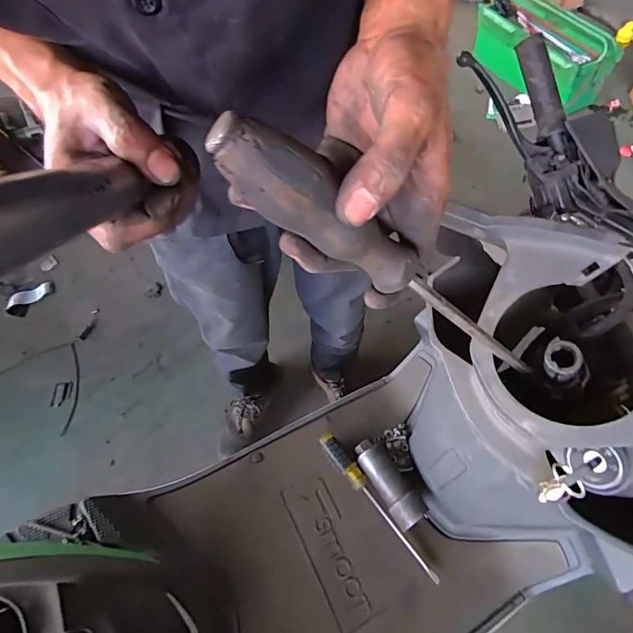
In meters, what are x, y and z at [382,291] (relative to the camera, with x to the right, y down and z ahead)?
(0.039, -0.014, 0.241)

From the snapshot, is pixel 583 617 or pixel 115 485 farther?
pixel 115 485

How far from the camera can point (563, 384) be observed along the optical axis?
12.97 inches

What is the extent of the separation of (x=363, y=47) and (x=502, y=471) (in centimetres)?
50.7

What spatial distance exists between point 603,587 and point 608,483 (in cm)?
87.0

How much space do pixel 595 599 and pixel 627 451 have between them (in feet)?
2.873

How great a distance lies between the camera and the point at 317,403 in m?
1.139

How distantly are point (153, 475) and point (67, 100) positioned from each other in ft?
3.455

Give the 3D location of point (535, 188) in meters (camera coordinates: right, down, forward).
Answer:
(0.297, -0.172, 0.546)

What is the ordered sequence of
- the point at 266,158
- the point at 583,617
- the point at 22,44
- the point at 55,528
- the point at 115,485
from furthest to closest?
the point at 115,485 > the point at 583,617 > the point at 55,528 > the point at 22,44 > the point at 266,158

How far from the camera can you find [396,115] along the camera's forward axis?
18.5 centimetres

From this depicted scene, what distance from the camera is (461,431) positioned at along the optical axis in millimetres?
569

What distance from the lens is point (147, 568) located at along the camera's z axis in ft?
1.945

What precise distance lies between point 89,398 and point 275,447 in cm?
72.3

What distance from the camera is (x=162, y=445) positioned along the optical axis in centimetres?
116.0

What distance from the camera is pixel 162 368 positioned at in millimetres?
1262

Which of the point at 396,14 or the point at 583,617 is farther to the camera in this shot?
the point at 583,617

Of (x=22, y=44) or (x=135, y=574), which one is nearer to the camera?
(x=22, y=44)

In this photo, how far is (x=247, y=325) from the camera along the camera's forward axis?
68.1 centimetres

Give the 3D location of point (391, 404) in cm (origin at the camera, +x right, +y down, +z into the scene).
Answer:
(14.8, 17.0, 81.5)

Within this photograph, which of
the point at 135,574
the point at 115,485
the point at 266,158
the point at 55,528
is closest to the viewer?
the point at 266,158

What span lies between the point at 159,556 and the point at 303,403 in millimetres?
557

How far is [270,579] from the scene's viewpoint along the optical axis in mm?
639
